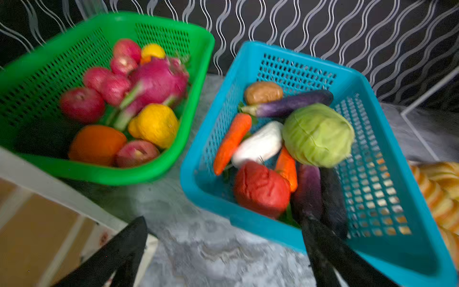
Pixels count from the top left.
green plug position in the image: no green plug in view
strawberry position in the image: no strawberry in this image
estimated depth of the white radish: 0.254 m
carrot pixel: (231, 143)
